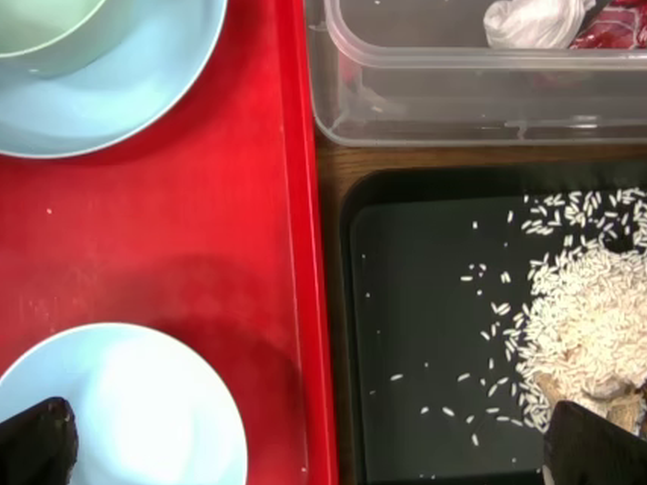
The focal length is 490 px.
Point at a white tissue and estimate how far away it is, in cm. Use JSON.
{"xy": [543, 8], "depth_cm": 24.2}
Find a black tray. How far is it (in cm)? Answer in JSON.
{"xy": [438, 320], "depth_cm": 26.1}
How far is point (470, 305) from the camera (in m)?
0.262
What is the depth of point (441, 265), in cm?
26.4
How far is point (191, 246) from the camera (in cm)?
26.3
